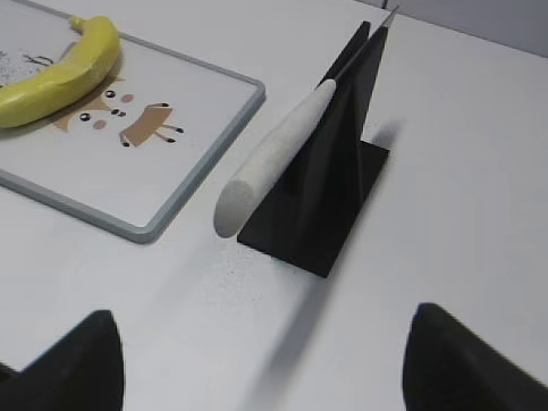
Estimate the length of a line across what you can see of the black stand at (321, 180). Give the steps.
True size ≈ 16.5 cm
Edge pixels: (281, 258), (376, 76)
Apparent size = √((376 − 281)² + (258 − 76)²) = 205 px
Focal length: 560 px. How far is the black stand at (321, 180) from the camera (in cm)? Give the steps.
Depth = focal length × true size ÷ apparent size = 560 × 16.5 ÷ 205 = 45.1 cm
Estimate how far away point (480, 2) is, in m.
0.614
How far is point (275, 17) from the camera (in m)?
0.632
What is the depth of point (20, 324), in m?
0.385
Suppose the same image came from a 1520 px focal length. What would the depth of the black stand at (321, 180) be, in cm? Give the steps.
Depth = focal length × true size ÷ apparent size = 1520 × 16.5 ÷ 205 = 122.3 cm
